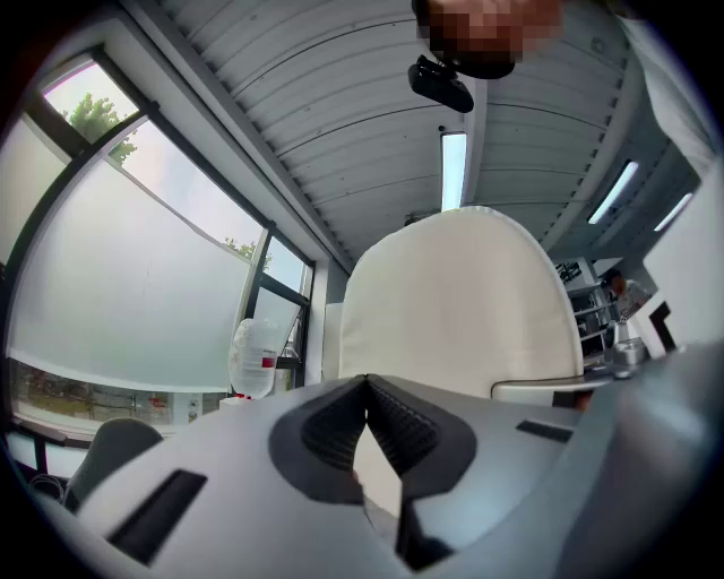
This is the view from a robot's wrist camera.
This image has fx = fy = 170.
Give me the depth of the point at (459,304). Tell me briefly. Approximately 173 mm.
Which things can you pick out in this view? I can see gripper fingers, a cream rounded backrest, a grey chair back, a large clear plastic bottle, windows with blinds, ceiling lights, shelves and a person.
Order point (212,360) and point (281,171) by distance to the camera: which is closest? Answer in a sentence. Point (212,360) is nearer the lens.
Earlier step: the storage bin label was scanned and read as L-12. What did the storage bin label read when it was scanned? L-12
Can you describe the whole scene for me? A wide, curved view looks up past a gripper's dark textured fingers toward a large cream-coloured rounded backrest. Tall windows with pale blinds line the left side, and a ribbed ceiling with bright strip lights stretches overhead. A person and some shelves are visible in the background on the right.
Checking: how far is point (367,158) from my camera right now? Tell me briefly. About 1225 mm.
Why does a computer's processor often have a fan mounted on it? The fan moves heat away so the processor doesn't overheat and slow down.
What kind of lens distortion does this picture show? Strong fisheye distortion with dark corners.
How far does point (454,245) lie from the point of view of this shot? Answer in a sentence. I'd say 183 mm.
